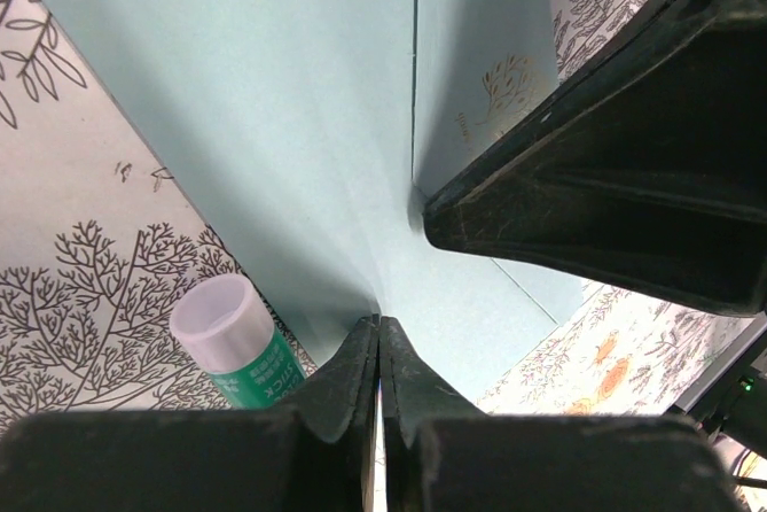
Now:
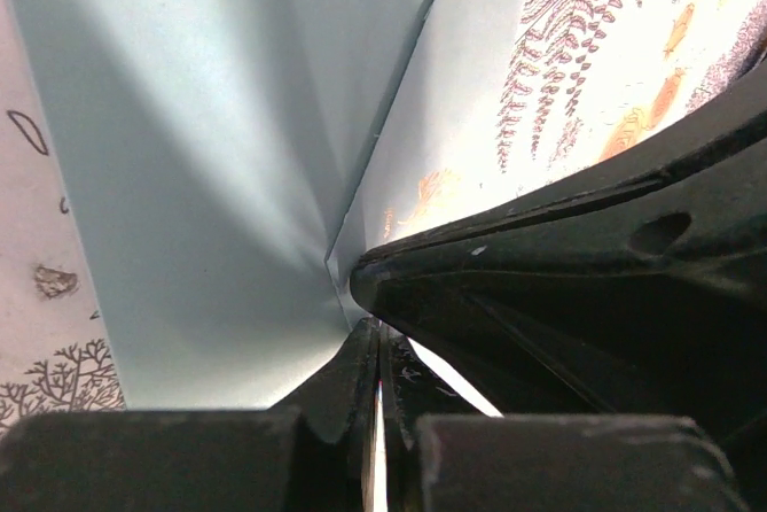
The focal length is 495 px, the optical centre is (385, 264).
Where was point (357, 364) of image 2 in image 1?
on the gripper
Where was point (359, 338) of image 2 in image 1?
on the gripper
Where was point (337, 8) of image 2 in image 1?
out of view
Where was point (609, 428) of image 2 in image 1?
on the gripper
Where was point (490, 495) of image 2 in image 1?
on the gripper
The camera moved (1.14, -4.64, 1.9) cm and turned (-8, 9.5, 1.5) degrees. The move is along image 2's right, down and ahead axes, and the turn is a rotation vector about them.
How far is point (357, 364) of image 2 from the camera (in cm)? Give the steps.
Match in image 1: it moves with the camera, so can't triangulate
Depth ≈ 10.1 cm
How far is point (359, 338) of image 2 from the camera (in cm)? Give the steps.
Match in image 1: it moves with the camera, so can't triangulate
Depth ≈ 11.9 cm
